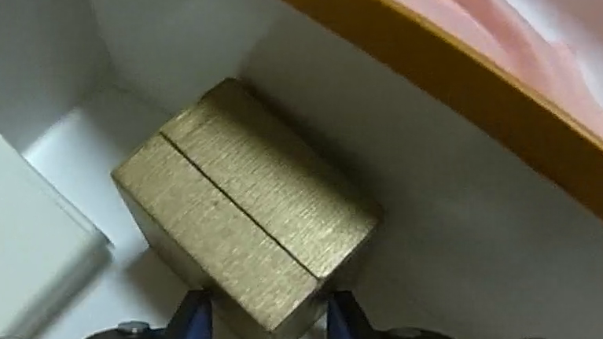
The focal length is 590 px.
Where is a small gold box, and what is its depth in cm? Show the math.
Pixel: (226, 193)
Endpoints: (160, 129), (323, 286)
Size in pixels = √((323 − 160)² + (286 − 129)²) = 226 px
Physical size ≈ 5.5 cm
Depth = focal length × physical size / size in pixels = 590 × 5.5 / 226 = 14.4 cm
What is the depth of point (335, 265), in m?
0.13
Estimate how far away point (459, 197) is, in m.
0.13
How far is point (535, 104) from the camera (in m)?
0.09
